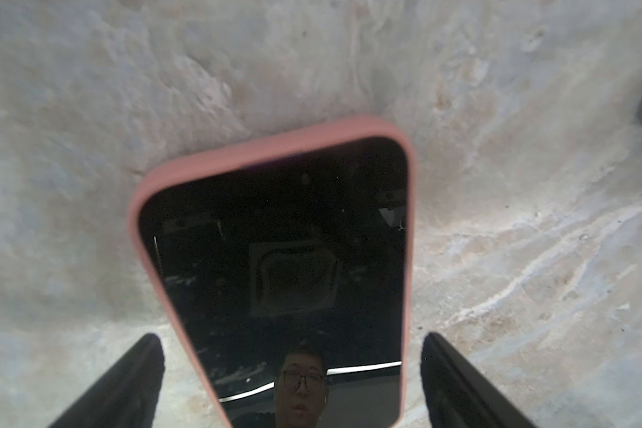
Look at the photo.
- Gripper aimed at the phone seen at (277, 261), within 10 millimetres? Return a boolean.
= false
- Ignoring left-right and up-down, how far ahead of the fingers along the gripper's pointing direction is the phone seen at (277, 261) in millimeters? Number only.
= 8
